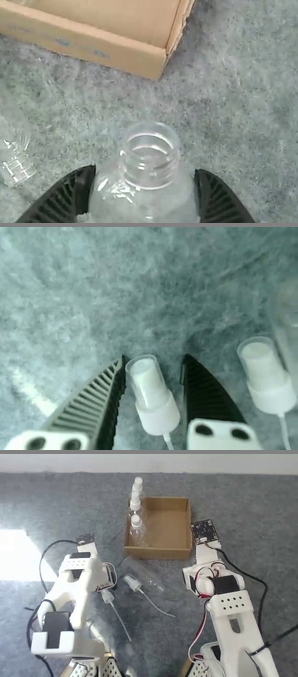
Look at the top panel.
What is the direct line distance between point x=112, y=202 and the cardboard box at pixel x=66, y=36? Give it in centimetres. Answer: approx. 10.8 cm
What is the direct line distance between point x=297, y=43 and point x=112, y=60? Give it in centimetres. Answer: approx. 14.3 cm
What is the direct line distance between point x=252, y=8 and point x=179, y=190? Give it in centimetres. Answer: approx. 17.6 cm
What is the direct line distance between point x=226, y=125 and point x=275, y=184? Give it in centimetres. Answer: approx. 5.3 cm
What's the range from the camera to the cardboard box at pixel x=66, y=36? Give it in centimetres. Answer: approx. 18.4 cm
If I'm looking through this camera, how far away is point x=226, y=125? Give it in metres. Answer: approx. 0.218 m
